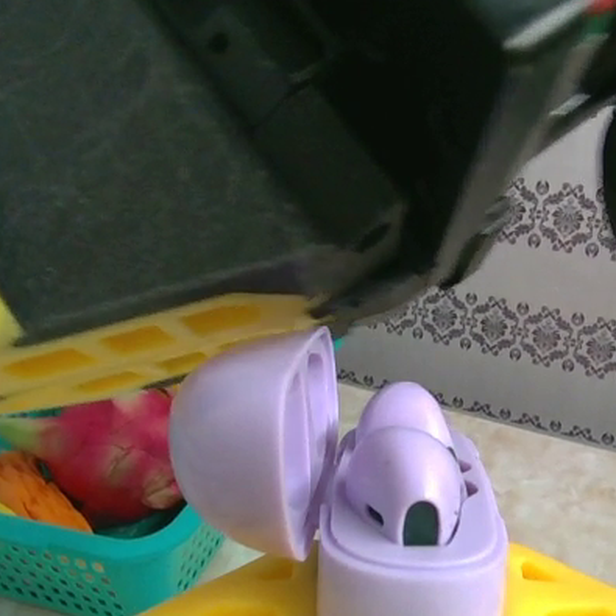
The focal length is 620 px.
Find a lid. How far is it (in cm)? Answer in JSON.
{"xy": [256, 412], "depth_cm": 7.0}
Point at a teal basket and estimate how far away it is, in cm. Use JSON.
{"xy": [95, 577], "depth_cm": 34.4}
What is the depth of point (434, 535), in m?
0.067
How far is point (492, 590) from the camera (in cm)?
6.6
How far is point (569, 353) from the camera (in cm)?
67.9
